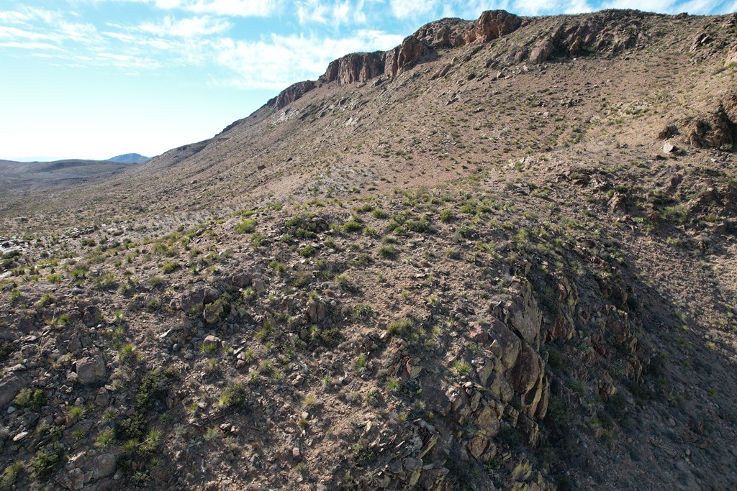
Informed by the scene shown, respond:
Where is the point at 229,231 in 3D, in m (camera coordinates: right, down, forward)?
(-6.31, -0.65, 15.99)

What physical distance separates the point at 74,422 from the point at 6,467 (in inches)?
46.7

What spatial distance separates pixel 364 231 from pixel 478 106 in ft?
112

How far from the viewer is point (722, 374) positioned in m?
12.9

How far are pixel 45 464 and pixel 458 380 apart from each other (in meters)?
9.18

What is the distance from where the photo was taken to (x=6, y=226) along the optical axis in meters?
41.5

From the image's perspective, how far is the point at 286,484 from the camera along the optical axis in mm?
7496

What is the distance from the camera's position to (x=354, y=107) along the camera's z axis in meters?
66.1

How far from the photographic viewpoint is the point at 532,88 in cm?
4253

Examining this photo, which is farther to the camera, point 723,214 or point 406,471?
point 723,214

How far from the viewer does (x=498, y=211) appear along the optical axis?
1877 centimetres

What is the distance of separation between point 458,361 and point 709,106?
94.4 feet

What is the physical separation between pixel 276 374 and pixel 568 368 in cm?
905

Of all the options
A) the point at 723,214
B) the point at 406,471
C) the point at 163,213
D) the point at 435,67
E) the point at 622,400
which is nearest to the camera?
the point at 406,471

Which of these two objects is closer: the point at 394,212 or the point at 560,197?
the point at 394,212

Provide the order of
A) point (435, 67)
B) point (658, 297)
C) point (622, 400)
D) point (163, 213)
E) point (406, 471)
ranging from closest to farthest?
point (406, 471) < point (622, 400) < point (658, 297) < point (163, 213) < point (435, 67)

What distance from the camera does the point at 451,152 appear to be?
115 feet

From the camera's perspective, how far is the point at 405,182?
30.8 metres

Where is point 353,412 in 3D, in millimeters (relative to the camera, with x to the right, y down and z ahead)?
(-381, 4111, 8695)

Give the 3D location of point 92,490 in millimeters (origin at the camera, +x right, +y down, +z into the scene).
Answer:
(-5590, 4970, 7152)

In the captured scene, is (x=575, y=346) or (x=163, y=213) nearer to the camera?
(x=575, y=346)

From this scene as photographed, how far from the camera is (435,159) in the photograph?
34.6 meters

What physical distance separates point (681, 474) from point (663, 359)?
14.4 ft
